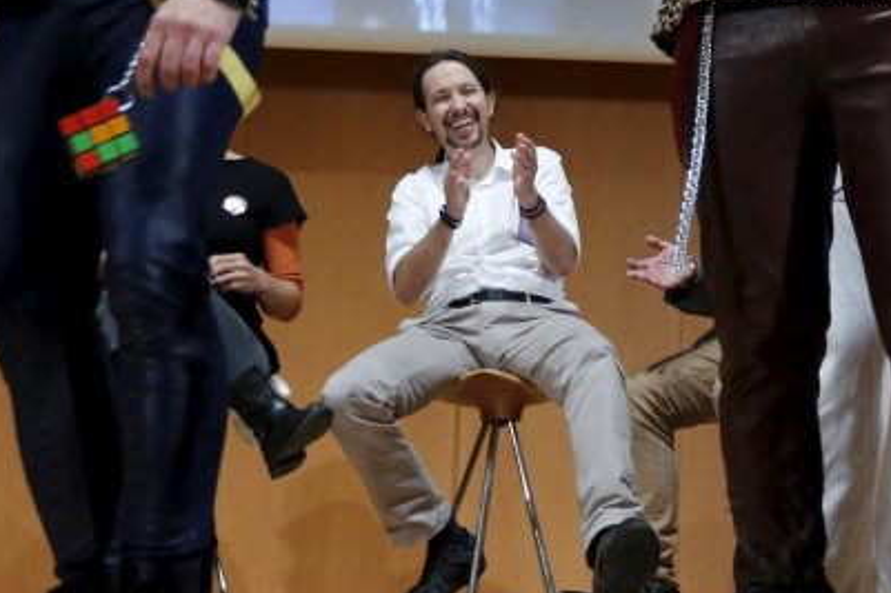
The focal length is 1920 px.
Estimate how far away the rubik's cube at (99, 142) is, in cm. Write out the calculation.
Edges: (65, 151), (134, 122)
Real span ≈ 7.3 cm
Apparent span = √((134 − 65)² + (151 − 122)²) = 75 px
Distance from the camera = focal length × real span / apparent span = 1920 × 7.3 / 75 = 186.9 cm
